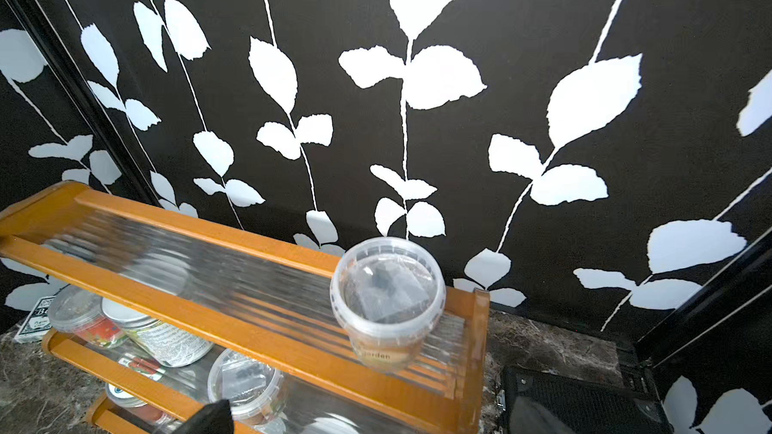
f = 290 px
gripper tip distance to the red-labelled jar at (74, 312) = 41.6 centimetres
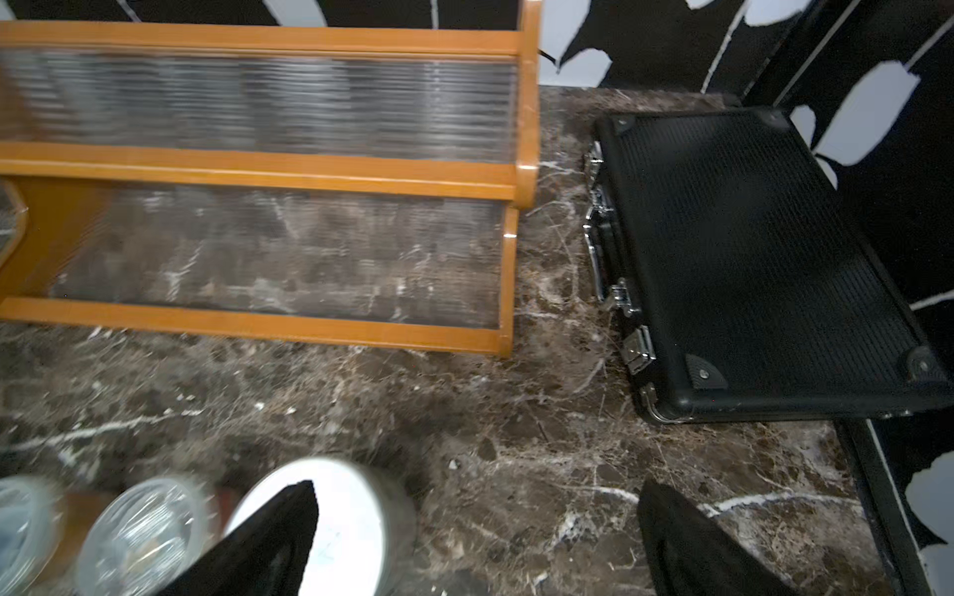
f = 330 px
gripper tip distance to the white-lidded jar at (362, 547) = 10.9 centimetres
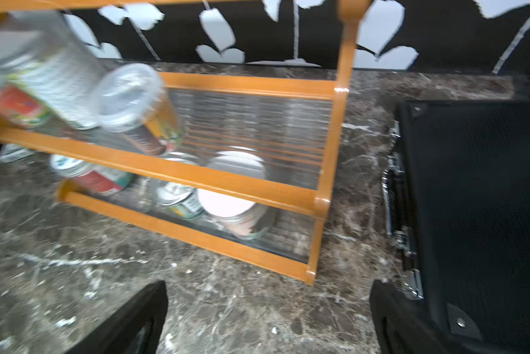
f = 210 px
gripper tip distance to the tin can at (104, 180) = 39.2 centimetres
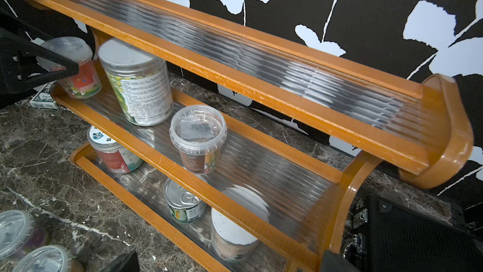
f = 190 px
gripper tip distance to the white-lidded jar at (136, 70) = 23.8 centimetres
